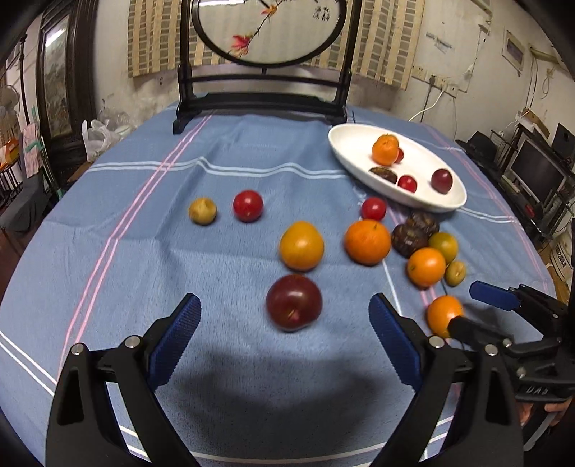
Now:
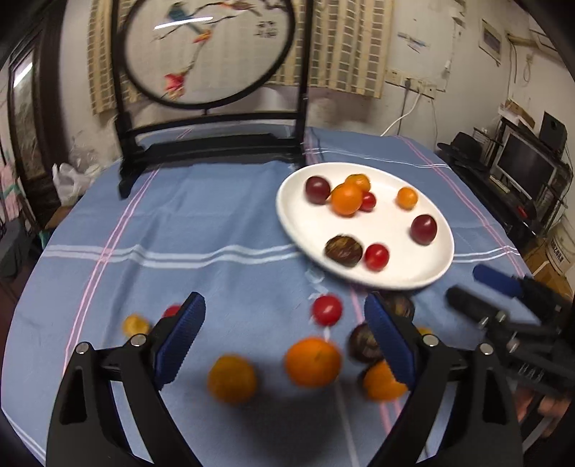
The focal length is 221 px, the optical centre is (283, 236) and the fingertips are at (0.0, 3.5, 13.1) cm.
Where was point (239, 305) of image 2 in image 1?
[301, 201]
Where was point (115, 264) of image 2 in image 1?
[176, 171]
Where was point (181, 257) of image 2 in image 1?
[244, 169]
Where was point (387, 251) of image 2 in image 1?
[415, 182]
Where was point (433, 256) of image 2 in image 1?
[450, 197]
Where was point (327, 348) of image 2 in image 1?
[381, 225]
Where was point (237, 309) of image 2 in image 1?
[299, 202]
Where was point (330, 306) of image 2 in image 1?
[376, 205]
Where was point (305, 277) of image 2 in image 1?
[353, 191]
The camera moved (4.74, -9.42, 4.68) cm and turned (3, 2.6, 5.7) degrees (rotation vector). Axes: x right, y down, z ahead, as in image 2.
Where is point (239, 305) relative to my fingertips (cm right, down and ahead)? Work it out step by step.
Match in image 1: (301, 201)
Lens distortion: small
Without the rotation = (301, 201) rotated by (-3, -2.6, -5.7) degrees = (288, 212)
Disparity in y = 212 - 305 = -93 px
Pixels from centre = 212 - 236 = -24 px
Depth = (focal length * move down - pixels from centre * move ahead) / disparity = (221 * (-9.42) - (-24) * 4.68) / (-93) = (-2081.82 - (-112.32)) / (-93) = -1969.5 / (-93) = 21.2 cm
Right of the camera ~ -4.4 cm
Down from the camera ~ 7.0 cm
Offset = (right, down, depth) - fingertips = (-4.4, 7.0, 21.2) - (0.0, 3.5, 13.1) = (-4.4, 3.5, 8.1) cm
Between the fingers? no
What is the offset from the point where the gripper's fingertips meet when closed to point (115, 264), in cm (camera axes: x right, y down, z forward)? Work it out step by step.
Match in image 1: (176, 171)
Lens distortion: too large to triangulate
Depth by eye ~ 21.7 cm
Right of the camera ~ -21.2 cm
Down from the camera ~ 3.6 cm
Offset = (right, down, depth) - fingertips = (-21.2, 3.6, 21.7) - (0.0, 3.5, 13.1) = (-21.2, 0.1, 8.6) cm
Between the fingers? no
